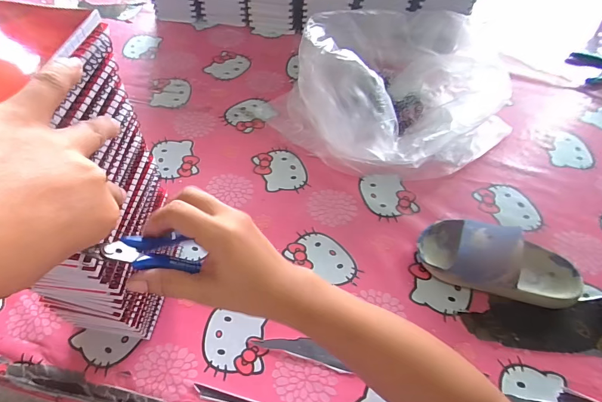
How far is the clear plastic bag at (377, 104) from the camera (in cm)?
51.4
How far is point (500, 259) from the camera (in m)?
0.381
